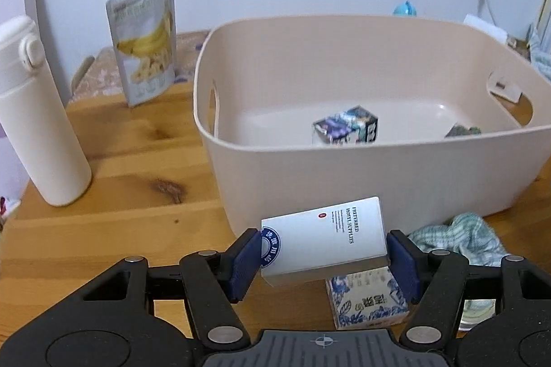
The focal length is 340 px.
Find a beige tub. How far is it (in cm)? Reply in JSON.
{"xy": [416, 172], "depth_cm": 19.3}
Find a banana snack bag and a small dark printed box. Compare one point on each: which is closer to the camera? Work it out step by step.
Banana snack bag: pixel (143, 48), depth ≈ 35.5 cm
Small dark printed box: pixel (345, 126), depth ≈ 25.9 cm
Comparison: 25.9 < 35.5
Closer to the camera: small dark printed box
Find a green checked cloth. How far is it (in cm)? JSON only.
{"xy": [456, 237], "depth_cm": 21.9}
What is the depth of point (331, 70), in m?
0.359
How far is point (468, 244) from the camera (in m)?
0.223
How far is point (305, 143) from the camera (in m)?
0.345
